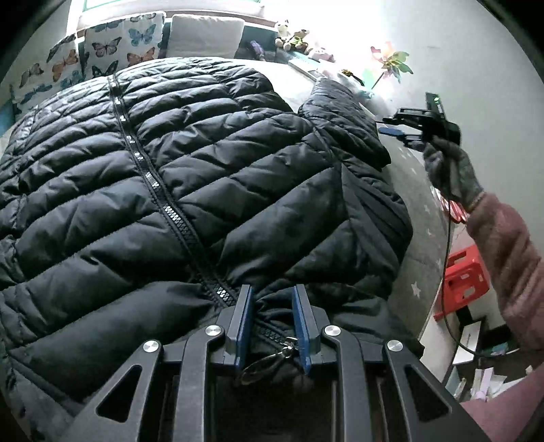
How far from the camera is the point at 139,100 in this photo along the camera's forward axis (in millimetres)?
192

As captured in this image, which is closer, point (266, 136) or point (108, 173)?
point (108, 173)

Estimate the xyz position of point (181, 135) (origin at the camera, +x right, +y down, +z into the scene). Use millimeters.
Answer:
(-93, -100, 182)

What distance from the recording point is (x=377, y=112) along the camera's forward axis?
5.252ft

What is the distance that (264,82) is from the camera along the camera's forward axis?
264 mm

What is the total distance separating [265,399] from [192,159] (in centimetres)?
19.1

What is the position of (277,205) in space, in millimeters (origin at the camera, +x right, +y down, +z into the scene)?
(4, -22, 164)

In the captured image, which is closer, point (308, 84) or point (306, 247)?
point (306, 247)

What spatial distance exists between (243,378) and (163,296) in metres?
0.066

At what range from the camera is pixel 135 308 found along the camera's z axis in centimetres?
9.7

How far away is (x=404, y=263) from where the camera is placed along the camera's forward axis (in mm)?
252

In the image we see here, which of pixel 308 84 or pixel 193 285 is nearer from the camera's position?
pixel 193 285

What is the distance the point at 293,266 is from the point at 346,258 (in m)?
0.043

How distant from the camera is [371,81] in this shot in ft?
4.803

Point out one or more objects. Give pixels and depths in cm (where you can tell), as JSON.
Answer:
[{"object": "red crate", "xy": [462, 272]}, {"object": "black quilted puffer jacket", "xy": [204, 163], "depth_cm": 16.9}, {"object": "pinwheel", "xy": [391, 65]}]

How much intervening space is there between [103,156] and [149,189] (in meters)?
0.070

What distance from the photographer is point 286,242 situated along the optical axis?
14.9 cm

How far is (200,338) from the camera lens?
0.070 metres
